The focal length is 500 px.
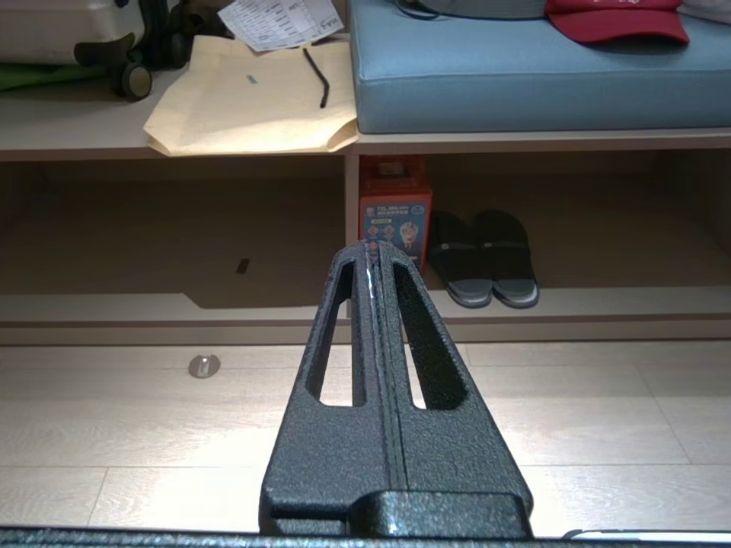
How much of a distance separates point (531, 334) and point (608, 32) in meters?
0.518

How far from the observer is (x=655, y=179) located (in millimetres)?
1267

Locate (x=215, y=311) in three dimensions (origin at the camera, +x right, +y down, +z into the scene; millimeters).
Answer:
(-287, 72, 922)

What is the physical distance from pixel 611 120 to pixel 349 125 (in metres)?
0.366

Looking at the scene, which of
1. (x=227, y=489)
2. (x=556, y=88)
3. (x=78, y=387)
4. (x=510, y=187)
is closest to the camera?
(x=556, y=88)

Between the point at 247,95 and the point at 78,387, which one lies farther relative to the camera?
the point at 78,387

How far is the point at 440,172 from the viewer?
1.273 meters

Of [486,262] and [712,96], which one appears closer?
[712,96]

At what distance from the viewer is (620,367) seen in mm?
944

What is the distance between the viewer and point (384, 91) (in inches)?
26.50

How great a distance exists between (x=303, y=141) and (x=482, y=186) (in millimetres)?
679

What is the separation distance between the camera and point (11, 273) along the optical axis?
3.210 feet

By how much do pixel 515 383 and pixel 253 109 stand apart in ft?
2.123

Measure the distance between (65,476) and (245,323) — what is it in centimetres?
38.2

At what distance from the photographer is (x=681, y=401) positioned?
893 mm

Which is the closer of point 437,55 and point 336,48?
point 437,55

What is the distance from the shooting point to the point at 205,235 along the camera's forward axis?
107.7 centimetres

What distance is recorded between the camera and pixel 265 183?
1.223 m

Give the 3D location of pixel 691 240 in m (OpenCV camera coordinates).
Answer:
(0.688, -0.071, 1.103)

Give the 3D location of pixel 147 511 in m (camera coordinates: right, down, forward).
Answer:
(-0.326, 0.355, 0.708)

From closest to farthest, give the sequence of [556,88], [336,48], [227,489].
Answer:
[556,88]
[227,489]
[336,48]

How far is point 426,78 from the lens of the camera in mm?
670

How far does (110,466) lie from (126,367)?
202 millimetres
